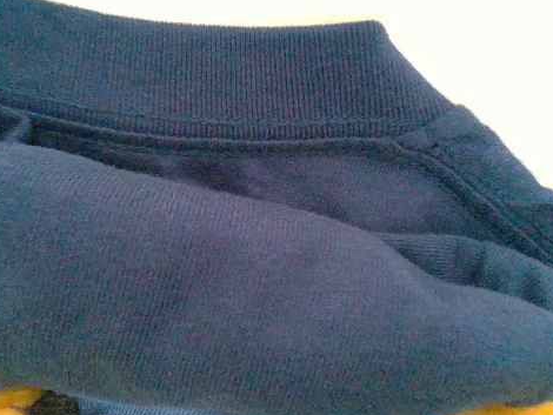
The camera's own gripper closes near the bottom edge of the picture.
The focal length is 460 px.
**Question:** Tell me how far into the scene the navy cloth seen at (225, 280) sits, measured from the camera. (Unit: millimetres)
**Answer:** around 70 mm

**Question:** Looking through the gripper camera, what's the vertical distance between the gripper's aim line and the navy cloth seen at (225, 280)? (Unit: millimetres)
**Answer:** up: 34 mm

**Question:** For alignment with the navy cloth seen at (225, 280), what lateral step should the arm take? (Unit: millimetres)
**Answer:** left: 4 mm

